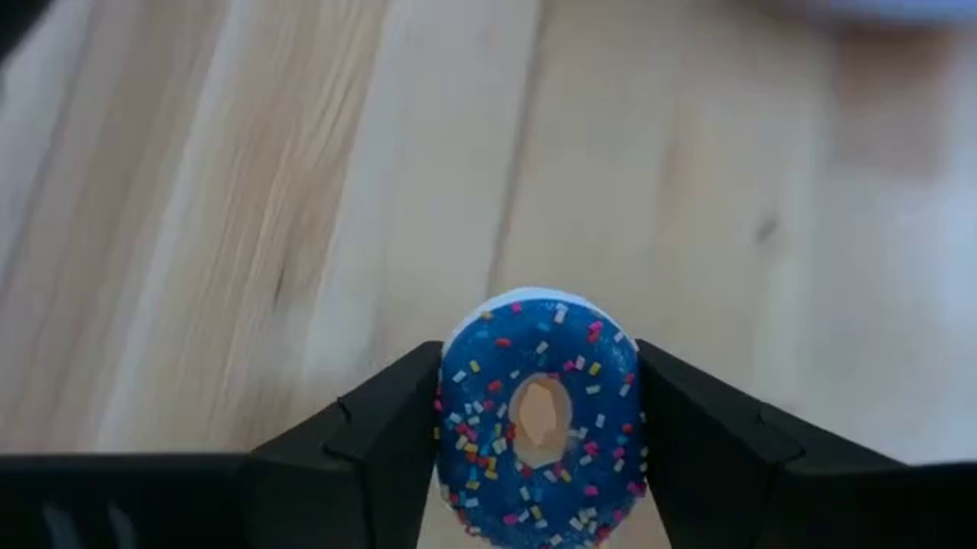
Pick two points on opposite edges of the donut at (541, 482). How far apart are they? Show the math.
Physical size ≈ 3.8 cm
Opposite edges: (438, 421), (642, 415)
Size in the image = sqrt((642 - 438)^2 + (421 - 415)^2) = 204 px
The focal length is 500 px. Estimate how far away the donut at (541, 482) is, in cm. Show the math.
Depth = focal length * physical size / size in the image = 500 * 3.8 / 204 = 9.3 cm
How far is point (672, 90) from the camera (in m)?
0.147
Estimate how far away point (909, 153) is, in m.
0.150
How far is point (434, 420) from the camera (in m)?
0.092
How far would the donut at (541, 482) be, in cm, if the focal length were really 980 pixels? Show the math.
Depth = focal length * physical size / size in the image = 980 * 3.8 / 204 = 18.3 cm
